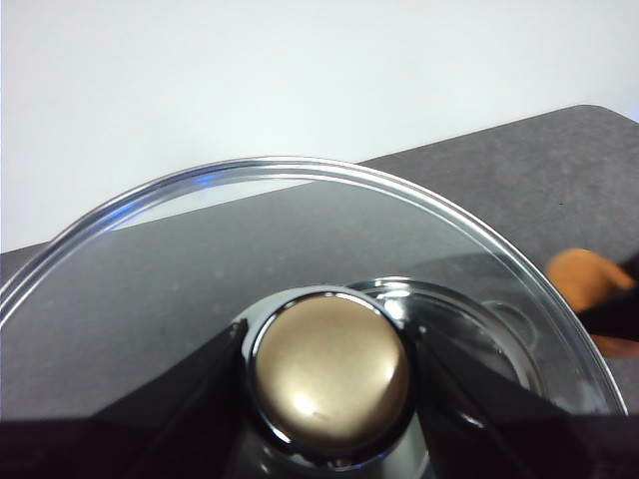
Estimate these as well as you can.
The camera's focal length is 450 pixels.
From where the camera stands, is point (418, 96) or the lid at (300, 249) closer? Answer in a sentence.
The closer one is the lid at (300, 249).
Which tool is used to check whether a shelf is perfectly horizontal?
A spirit level
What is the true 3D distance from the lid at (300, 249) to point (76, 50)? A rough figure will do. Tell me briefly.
About 41 cm.
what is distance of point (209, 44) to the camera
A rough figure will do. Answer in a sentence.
I'd estimate 68 cm.
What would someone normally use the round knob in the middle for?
It is for gripping the lid to lift it off or put it on.
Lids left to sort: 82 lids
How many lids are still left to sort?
There are 82 lids left to sort.
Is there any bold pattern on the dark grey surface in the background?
No, it looks mostly plain
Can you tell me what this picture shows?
It shows a close-up of a clear glass lid with a metal rim and a round black and gold-toned knob, in front of a dark grey surface and a pale background.
